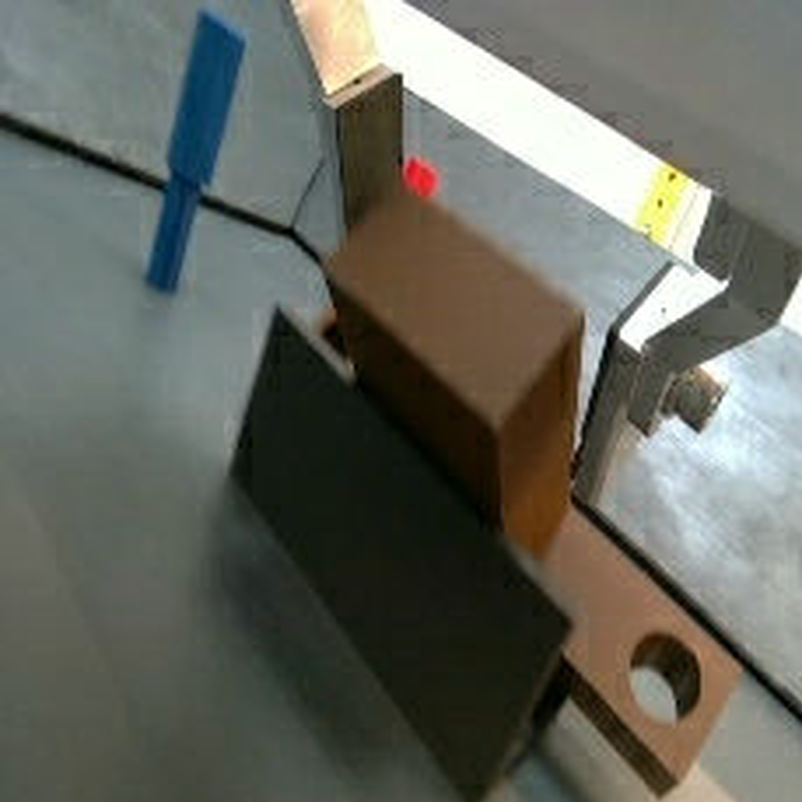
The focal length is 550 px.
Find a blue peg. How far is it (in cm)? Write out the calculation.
Location: (215, 54)
Endpoints: (169, 148), (213, 157)
Size in pixels = √((213 - 169)² + (157 - 148)²) = 45 px
Actual size ≈ 2.0 cm
Distance = focal length × actual size / size in pixels = 550 × 2.0 / 45 = 24.4 cm
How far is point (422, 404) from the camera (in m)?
0.13
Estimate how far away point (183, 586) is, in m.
0.14
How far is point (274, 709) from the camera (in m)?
0.13
